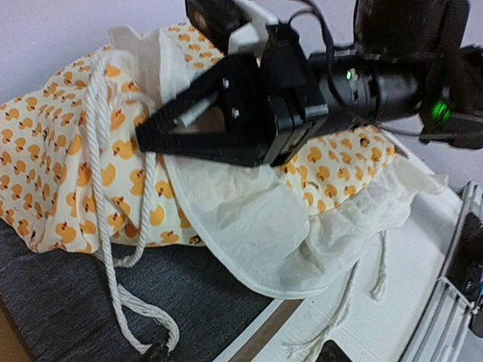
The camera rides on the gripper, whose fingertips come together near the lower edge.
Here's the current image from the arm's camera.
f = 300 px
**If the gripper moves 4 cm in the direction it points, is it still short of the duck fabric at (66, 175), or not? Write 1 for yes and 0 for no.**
1

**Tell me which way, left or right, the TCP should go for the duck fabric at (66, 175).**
Left

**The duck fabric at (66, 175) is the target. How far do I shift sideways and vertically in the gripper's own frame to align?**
Left: 11.5 cm, up: 3.2 cm

